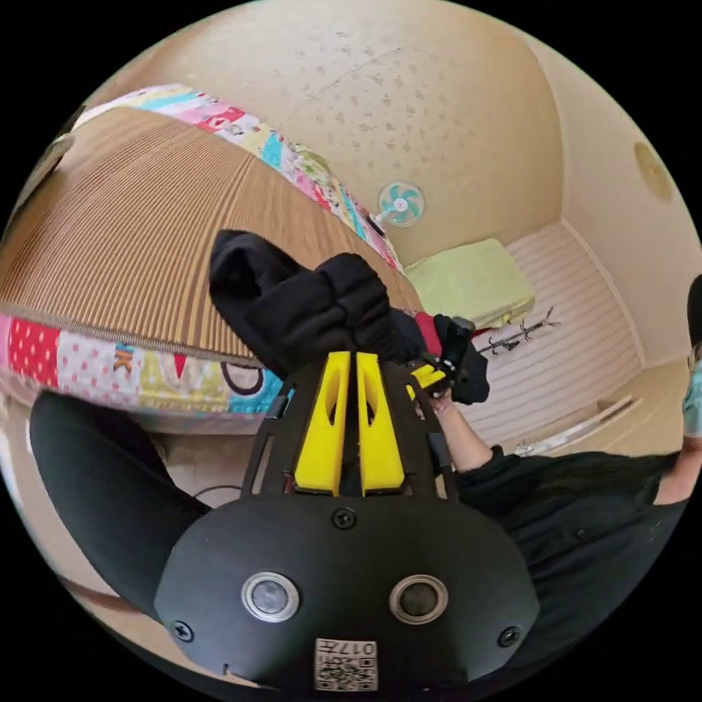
> closer one? pixel (472, 368) / pixel (259, 365)
The nearer one is pixel (259, 365).
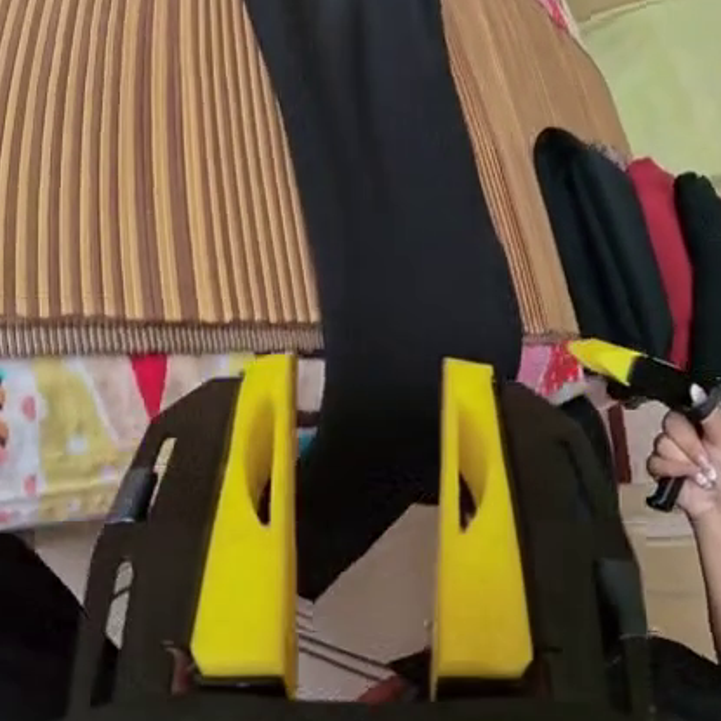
> closer one? pixel (617, 54) / pixel (348, 301)
The nearer one is pixel (348, 301).
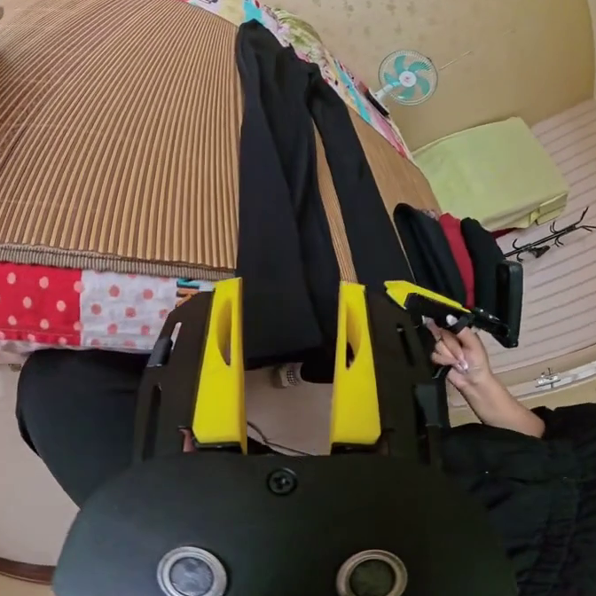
> closer one? pixel (172, 202) / pixel (465, 192)
The nearer one is pixel (172, 202).
